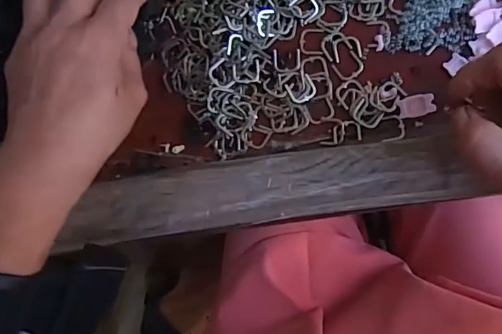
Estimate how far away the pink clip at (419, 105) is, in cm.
30.4
